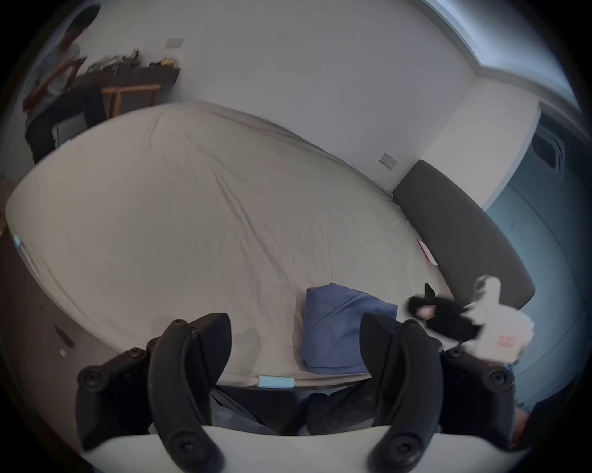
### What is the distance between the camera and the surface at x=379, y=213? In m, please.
Estimated at 0.880 meters.

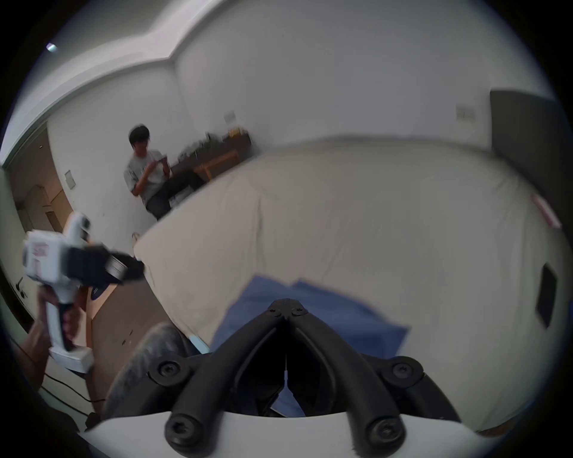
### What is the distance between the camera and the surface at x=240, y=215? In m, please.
Estimated at 0.551 meters.

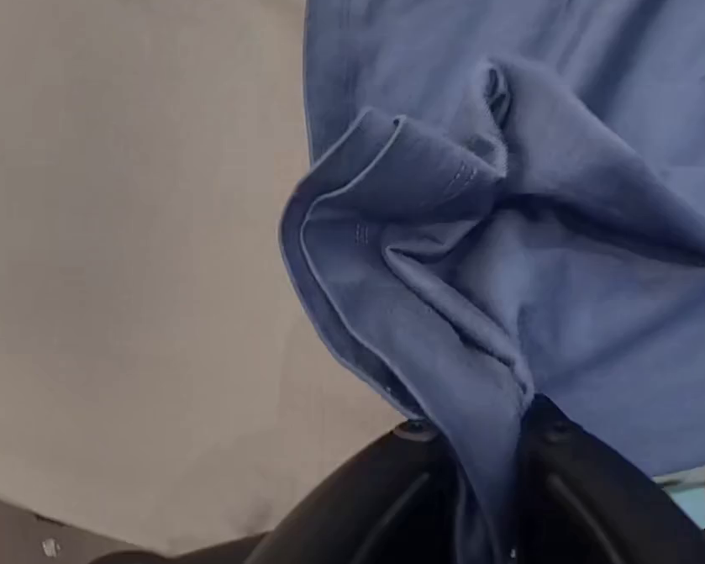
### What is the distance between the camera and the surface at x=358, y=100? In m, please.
Estimated at 0.195 meters.

